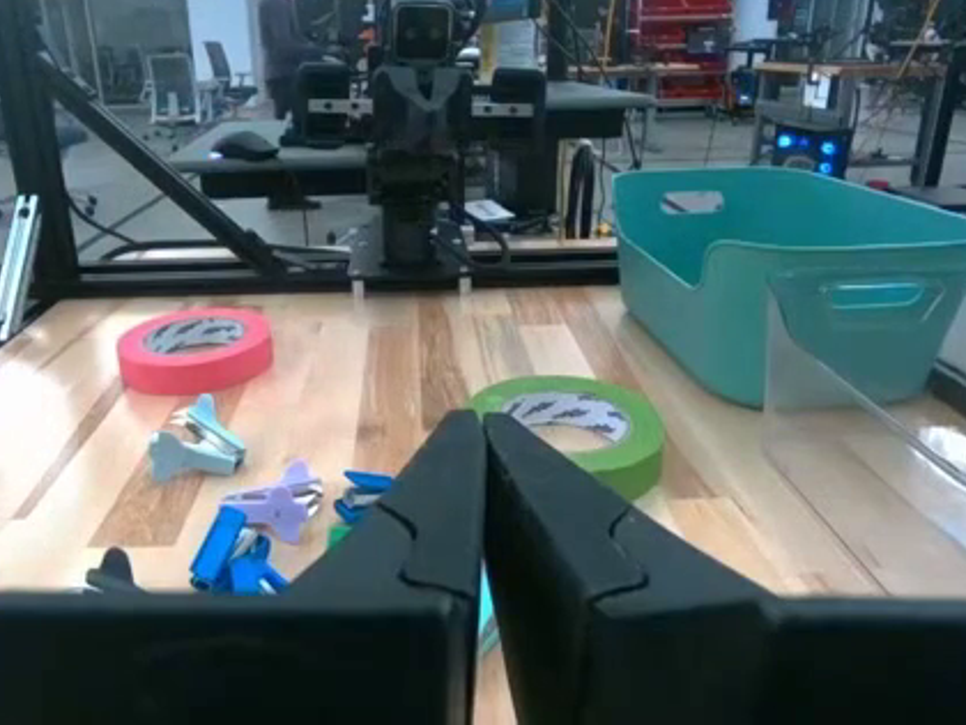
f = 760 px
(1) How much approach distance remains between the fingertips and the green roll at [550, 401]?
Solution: 0.336 meters
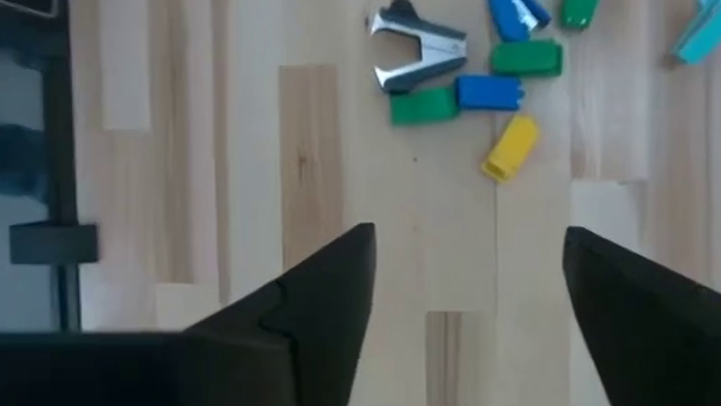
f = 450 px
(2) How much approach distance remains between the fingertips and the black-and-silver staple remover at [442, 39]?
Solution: 0.171 meters
